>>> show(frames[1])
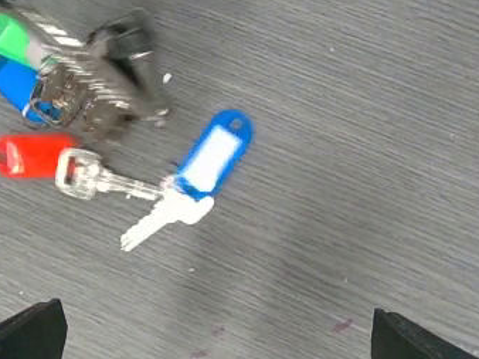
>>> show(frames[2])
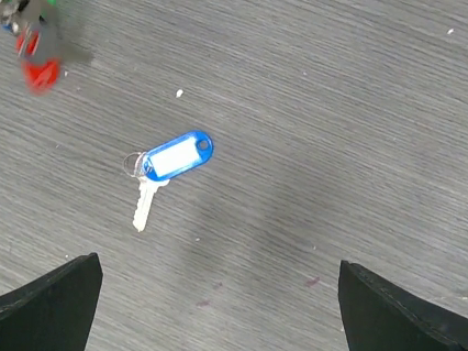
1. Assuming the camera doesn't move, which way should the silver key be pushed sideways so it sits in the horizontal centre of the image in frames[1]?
right
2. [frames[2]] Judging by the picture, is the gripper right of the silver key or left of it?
right
